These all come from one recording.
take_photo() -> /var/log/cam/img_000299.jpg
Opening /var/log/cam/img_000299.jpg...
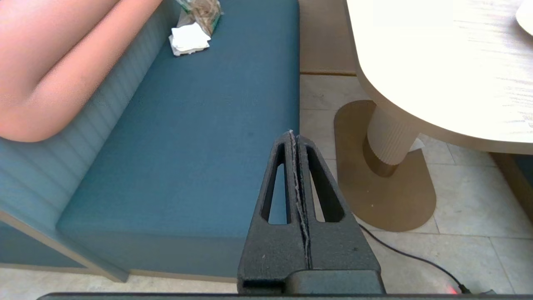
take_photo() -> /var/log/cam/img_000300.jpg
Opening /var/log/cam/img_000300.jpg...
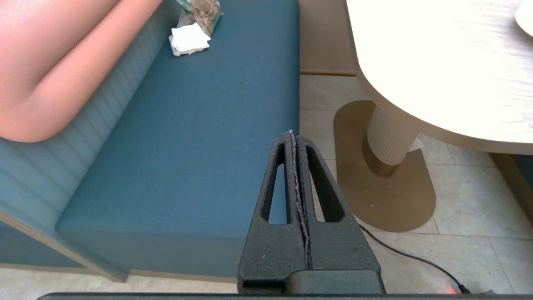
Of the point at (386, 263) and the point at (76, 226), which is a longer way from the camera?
the point at (386, 263)
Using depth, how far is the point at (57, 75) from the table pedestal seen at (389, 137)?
937 millimeters
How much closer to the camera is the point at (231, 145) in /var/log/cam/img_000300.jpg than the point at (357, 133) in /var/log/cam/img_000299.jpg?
553 millimeters
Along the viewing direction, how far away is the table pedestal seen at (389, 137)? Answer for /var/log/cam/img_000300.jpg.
952 millimeters
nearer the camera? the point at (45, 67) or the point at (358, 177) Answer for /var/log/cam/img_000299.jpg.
the point at (45, 67)
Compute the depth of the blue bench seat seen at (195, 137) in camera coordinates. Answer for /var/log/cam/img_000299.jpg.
729 millimeters
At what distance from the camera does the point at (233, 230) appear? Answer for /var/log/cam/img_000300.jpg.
574 millimeters
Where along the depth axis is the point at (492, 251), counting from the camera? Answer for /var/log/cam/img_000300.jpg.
929 millimeters
